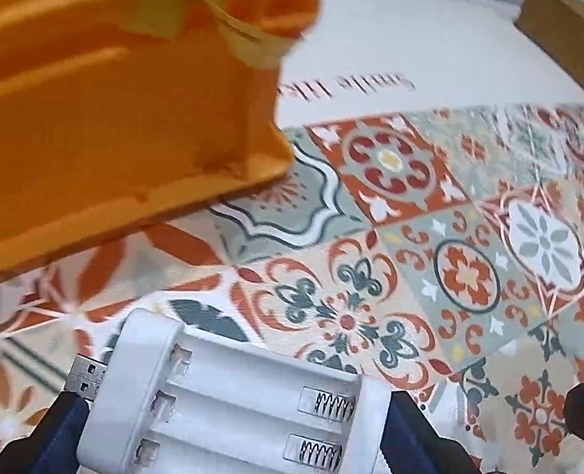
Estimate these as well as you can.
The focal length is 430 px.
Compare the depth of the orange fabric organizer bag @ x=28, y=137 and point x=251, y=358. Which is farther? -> orange fabric organizer bag @ x=28, y=137
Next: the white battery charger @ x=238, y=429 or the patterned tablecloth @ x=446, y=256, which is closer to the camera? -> white battery charger
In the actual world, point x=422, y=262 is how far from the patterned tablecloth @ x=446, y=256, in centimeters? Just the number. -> 2.0
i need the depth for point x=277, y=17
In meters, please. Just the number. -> 0.176
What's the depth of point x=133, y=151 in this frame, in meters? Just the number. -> 0.207
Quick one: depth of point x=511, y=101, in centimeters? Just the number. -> 41.3
